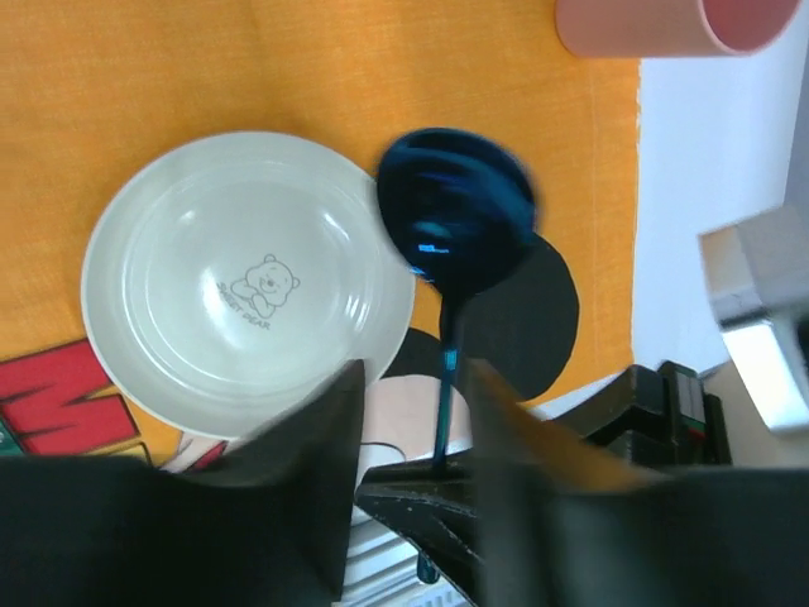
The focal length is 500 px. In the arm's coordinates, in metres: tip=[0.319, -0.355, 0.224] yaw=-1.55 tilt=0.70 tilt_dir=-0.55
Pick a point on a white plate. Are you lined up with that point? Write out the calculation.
White plate: at (243, 272)
Spot straight below the gripper: (291, 253)
Gap right in the picture ≈ -0.032 m
Gap up in the picture ≈ -0.010 m
Picture right, in the arm's axes = (cos(yaw), sin(yaw)) = (cos(-1.55), sin(-1.55)) = (0.021, -1.000)
Picture up, in the arm's axes = (-sin(yaw), cos(yaw)) = (1.000, 0.021)
Move = gap right × picture right + gap up × picture up = -0.032 × (0.021, -1.000) + (-0.010) × (1.000, 0.021) = (-0.011, 0.032) m
Target = tip + move = (0.319, -0.355) + (-0.011, 0.032) = (0.308, -0.323) m
Distance to move = √((-0.011)² + 0.032²) = 0.034 m
Lined up (within 0.02 m)? 0.034 ≥ 0.02, so no
